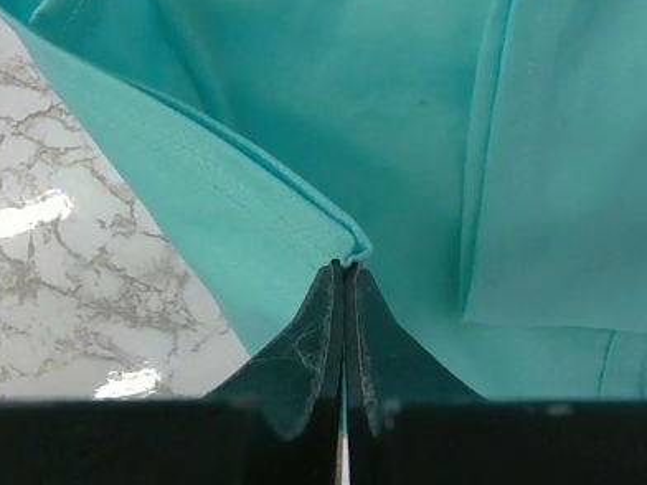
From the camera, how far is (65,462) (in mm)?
34

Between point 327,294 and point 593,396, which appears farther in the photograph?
point 593,396

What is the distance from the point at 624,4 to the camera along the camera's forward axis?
0.621ft

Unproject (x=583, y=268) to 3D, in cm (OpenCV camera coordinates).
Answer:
(9.0, 0.9, 22.1)

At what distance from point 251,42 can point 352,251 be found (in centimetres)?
10.2

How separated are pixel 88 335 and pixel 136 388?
33 millimetres

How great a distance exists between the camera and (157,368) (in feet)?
0.976

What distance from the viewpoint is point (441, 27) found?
8.15 inches

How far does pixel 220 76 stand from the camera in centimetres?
22.8

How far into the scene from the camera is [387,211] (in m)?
0.236

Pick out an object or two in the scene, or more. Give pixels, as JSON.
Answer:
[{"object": "hem", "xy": [225, 190]}]

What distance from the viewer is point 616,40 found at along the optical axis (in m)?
0.193

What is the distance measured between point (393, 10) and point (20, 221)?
182mm

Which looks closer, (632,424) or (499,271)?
(632,424)

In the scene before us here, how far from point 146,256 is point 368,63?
4.94 inches

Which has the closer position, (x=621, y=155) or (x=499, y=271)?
(x=621, y=155)

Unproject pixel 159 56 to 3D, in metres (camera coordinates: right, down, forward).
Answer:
(-0.055, -0.063, 0.216)

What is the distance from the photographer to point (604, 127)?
203mm
